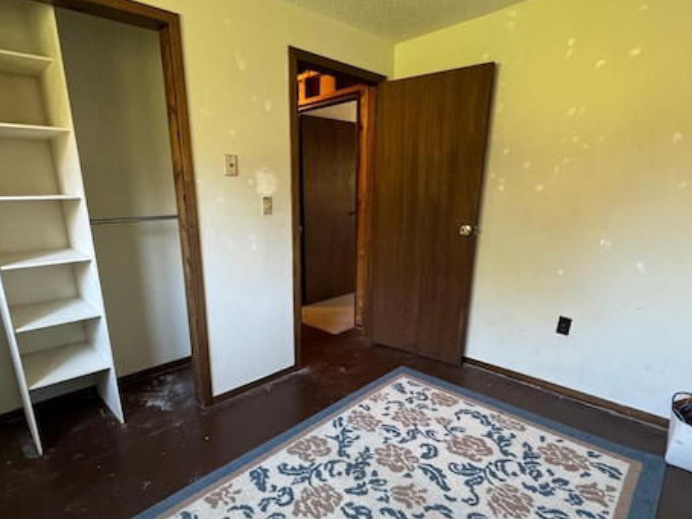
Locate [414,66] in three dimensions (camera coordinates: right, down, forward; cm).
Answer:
(46, -133, 302)

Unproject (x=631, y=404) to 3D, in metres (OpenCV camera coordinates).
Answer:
(1.59, 0.82, 2.28)

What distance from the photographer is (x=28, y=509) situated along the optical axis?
4.77 feet

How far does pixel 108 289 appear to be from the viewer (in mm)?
2415

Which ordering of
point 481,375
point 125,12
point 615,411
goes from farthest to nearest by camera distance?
1. point 481,375
2. point 615,411
3. point 125,12

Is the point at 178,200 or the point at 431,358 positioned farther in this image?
the point at 431,358

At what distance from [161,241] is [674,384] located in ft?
10.1

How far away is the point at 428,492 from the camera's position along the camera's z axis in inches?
63.8

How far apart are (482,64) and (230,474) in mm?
2636

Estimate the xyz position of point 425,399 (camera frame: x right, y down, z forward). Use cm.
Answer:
(47, 86, 239)

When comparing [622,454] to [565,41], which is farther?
[565,41]

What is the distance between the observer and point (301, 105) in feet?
12.7

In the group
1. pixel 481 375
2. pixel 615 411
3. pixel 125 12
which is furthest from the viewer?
pixel 481 375

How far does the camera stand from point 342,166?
4620 mm

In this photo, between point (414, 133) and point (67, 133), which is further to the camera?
point (414, 133)

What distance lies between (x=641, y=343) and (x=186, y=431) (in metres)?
2.50

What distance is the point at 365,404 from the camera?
2.32 meters

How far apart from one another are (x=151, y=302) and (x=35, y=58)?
56.5 inches

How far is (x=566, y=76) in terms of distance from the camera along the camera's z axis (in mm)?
2368

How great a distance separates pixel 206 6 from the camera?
2.04 meters

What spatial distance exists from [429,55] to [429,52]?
0.02 meters

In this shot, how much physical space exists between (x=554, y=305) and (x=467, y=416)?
34.7 inches

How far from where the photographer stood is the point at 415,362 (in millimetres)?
2943
